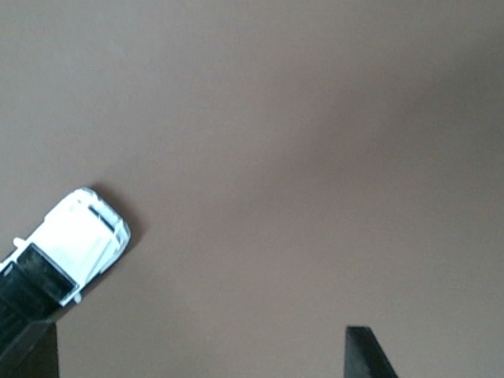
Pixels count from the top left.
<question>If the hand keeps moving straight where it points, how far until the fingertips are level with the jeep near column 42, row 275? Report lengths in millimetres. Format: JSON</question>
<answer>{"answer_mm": 136}</answer>
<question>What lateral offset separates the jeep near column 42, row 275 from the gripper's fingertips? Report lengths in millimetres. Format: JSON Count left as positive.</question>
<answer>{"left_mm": 108}</answer>
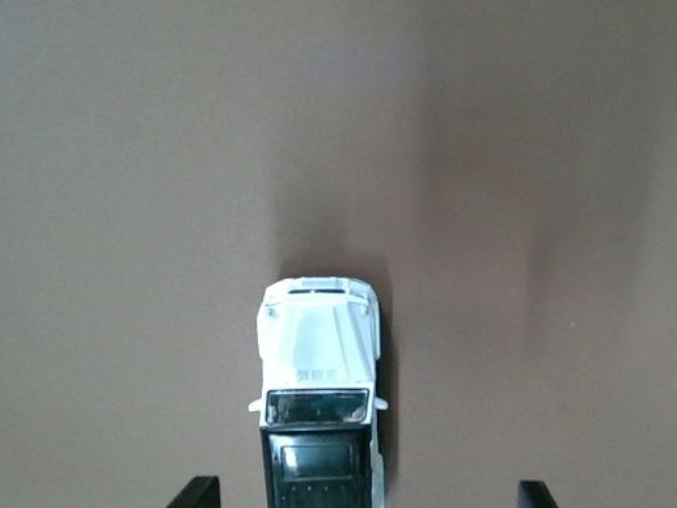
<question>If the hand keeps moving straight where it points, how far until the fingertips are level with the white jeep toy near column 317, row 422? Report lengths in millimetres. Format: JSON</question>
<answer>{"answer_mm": 33}</answer>
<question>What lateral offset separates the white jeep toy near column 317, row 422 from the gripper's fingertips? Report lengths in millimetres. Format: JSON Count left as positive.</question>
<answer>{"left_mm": 23}</answer>
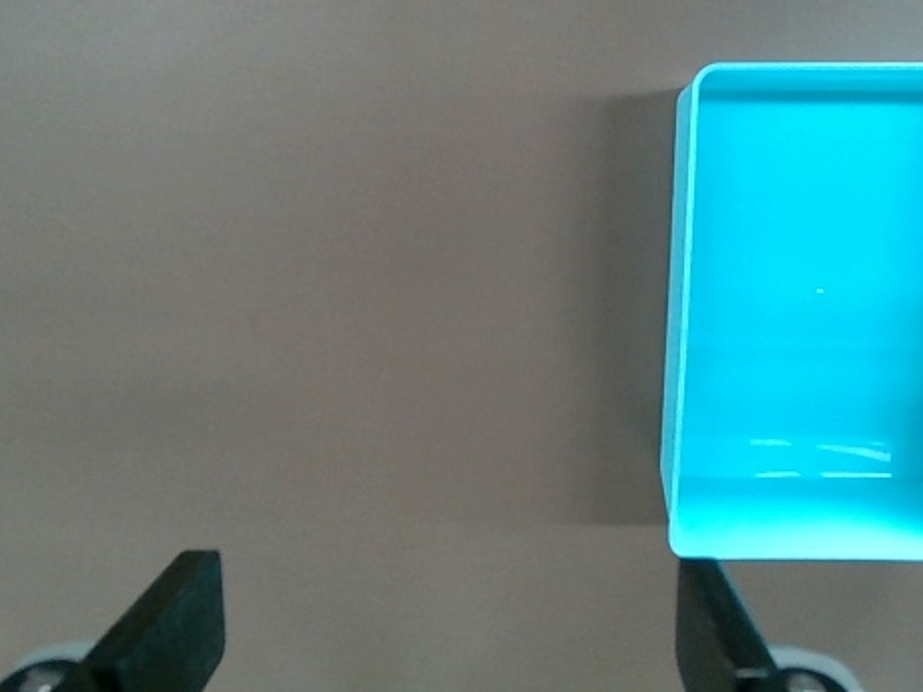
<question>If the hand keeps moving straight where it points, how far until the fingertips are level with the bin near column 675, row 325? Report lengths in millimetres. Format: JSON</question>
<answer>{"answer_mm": 368}</answer>
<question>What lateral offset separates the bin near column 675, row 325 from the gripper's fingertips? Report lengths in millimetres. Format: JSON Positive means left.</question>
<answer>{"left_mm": -128}</answer>
